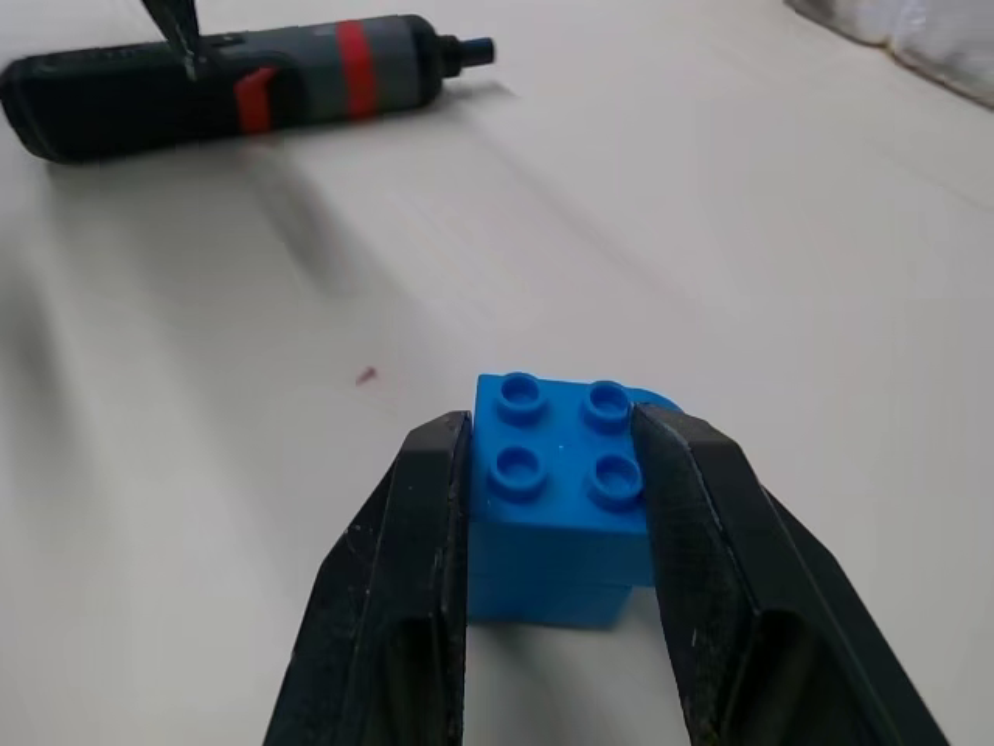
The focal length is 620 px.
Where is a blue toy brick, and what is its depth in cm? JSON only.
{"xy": [559, 490], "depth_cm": 9.5}
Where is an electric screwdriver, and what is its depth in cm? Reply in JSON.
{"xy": [235, 86], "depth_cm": 21.2}
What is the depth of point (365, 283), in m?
0.184
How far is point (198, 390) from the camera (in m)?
0.156
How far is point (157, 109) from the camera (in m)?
0.207
